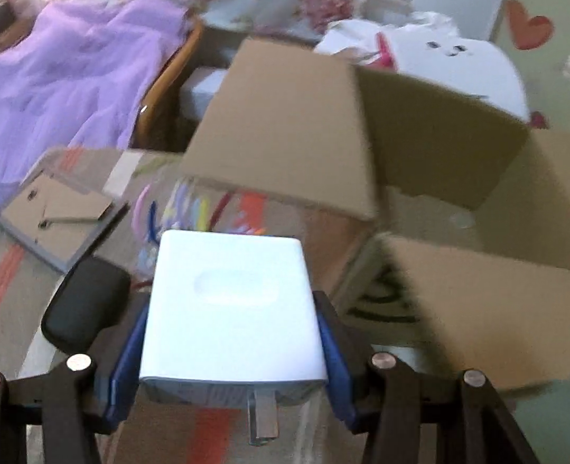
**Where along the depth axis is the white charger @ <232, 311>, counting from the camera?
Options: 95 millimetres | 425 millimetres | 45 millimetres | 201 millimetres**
95 millimetres

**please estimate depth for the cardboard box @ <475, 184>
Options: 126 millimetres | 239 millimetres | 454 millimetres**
454 millimetres

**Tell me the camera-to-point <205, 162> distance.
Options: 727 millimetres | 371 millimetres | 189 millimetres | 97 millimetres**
189 millimetres

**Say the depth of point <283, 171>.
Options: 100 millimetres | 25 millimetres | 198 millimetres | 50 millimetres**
198 millimetres

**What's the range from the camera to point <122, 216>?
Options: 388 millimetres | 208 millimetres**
388 millimetres

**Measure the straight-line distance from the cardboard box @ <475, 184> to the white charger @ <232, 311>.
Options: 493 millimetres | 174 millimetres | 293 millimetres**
493 millimetres

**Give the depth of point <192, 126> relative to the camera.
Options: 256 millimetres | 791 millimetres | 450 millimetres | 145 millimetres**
791 millimetres

